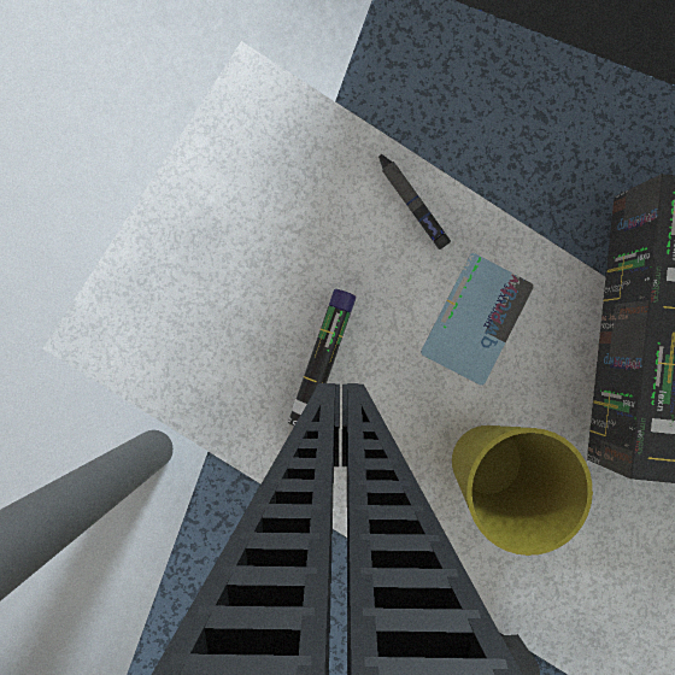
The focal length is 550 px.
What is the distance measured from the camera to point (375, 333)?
0.406 m

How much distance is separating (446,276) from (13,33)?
4.402 ft

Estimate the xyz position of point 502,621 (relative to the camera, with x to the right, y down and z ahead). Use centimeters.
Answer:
(12.3, 21.3, 40.9)

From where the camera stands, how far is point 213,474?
0.403 m

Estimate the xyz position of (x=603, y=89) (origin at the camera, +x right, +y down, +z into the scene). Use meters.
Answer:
(0.202, -0.189, 0.415)

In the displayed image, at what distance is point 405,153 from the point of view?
0.407 meters

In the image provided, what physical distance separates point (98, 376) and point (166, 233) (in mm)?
116

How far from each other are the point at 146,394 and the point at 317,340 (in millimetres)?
132

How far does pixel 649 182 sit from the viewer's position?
36.9 centimetres

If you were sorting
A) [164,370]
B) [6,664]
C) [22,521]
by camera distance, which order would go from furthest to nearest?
[6,664], [22,521], [164,370]

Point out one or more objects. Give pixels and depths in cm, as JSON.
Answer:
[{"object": "cup", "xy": [523, 486], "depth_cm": 39.2}, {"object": "pen", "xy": [414, 201], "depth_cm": 39.7}, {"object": "card", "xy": [476, 318], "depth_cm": 40.8}, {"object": "marker", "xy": [323, 350], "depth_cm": 38.7}]

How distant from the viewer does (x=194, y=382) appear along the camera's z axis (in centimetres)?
40.1

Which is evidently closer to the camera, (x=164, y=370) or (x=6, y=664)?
(x=164, y=370)

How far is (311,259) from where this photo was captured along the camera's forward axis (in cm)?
40.5

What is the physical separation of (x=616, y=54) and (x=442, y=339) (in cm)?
53.4

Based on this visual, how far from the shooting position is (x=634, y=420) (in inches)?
14.02

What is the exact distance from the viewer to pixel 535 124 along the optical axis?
41.3 centimetres

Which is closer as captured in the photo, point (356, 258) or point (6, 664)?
point (356, 258)
